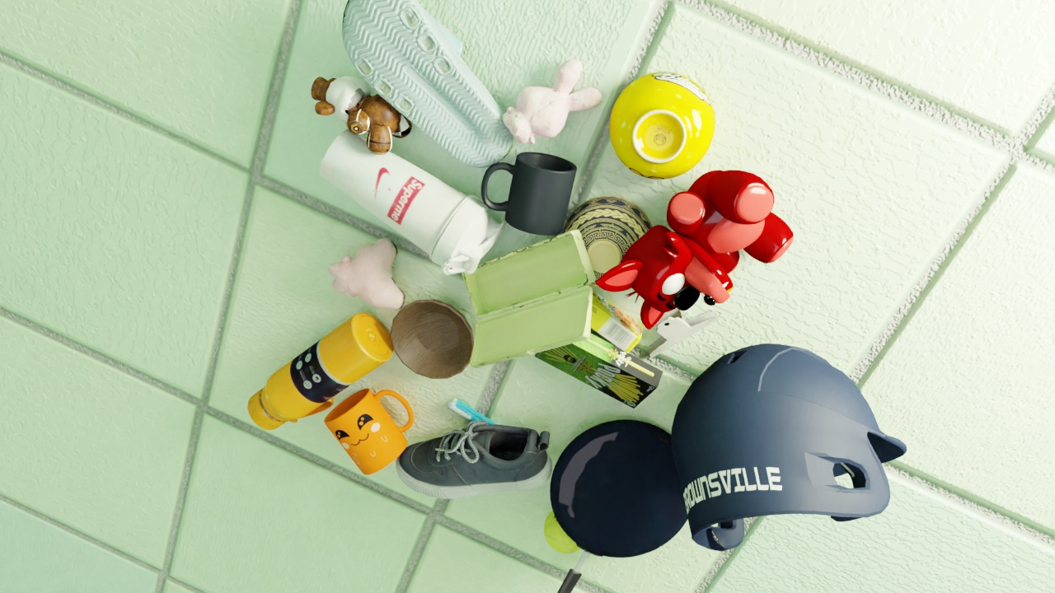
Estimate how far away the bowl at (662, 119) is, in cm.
82.9
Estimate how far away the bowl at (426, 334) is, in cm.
101.5
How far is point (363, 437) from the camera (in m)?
1.03
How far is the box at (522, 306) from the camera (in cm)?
91.0
